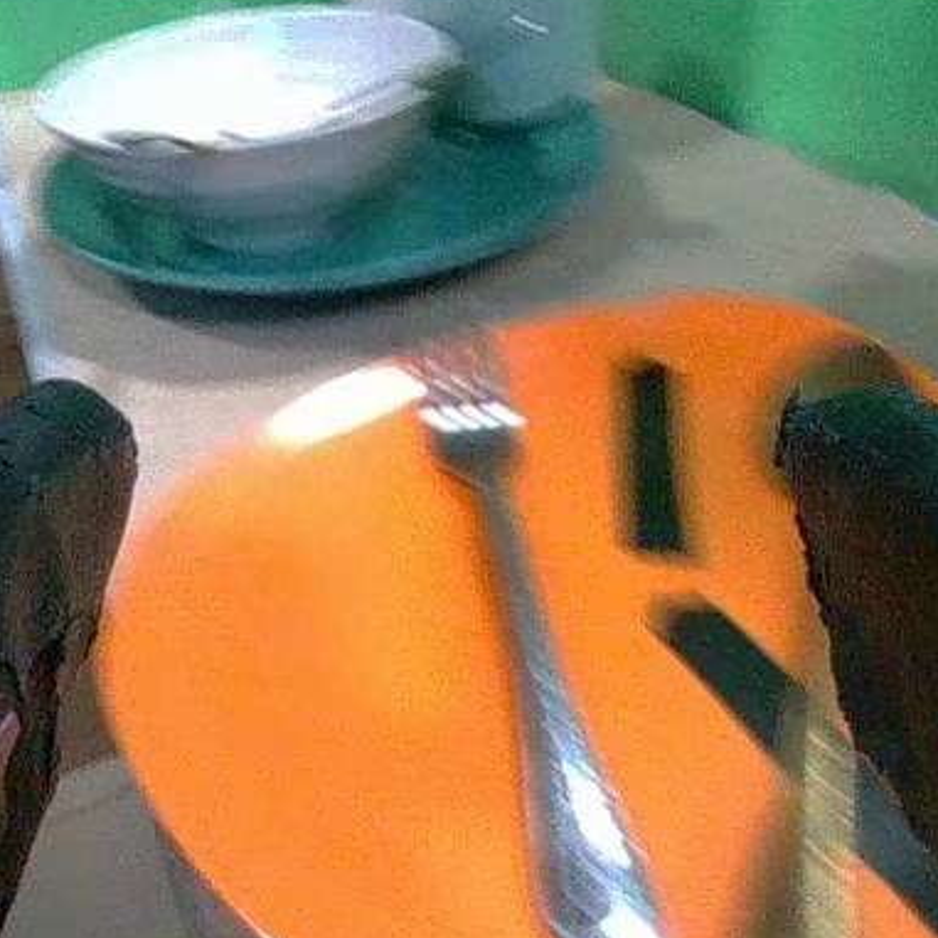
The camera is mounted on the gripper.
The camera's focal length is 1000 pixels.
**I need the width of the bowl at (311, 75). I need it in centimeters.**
13.9 centimeters

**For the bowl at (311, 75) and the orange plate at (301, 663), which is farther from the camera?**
The bowl

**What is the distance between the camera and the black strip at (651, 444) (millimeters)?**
267 millimeters

